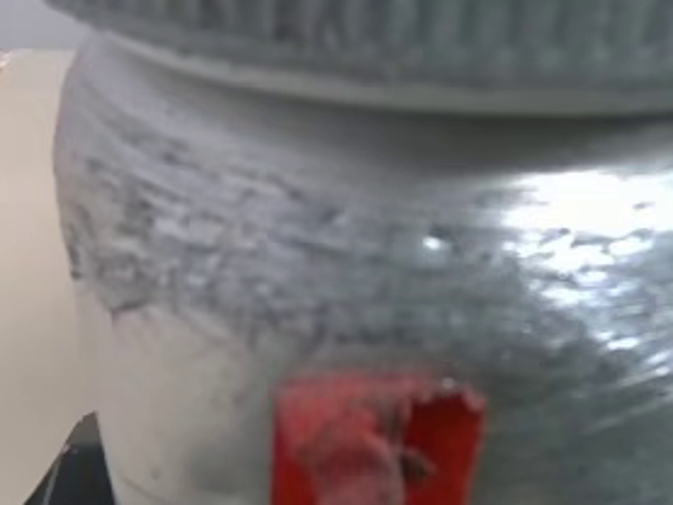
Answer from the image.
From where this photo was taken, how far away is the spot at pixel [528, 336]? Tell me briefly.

Maybe 5.3 centimeters.

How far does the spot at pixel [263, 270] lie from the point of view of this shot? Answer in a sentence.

The spot at pixel [263, 270] sits about 5.4 centimeters away.

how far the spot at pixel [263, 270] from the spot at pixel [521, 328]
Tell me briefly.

About 1.5 centimeters apart.

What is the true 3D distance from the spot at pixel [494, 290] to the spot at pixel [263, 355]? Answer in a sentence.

I'd say 1.3 centimeters.

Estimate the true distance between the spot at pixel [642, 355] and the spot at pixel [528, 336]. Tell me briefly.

Close to 0.7 centimeters.

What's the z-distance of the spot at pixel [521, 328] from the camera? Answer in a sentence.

The camera is 5.3 centimeters from the spot at pixel [521, 328].

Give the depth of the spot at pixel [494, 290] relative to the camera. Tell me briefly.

Around 5.3 centimeters.

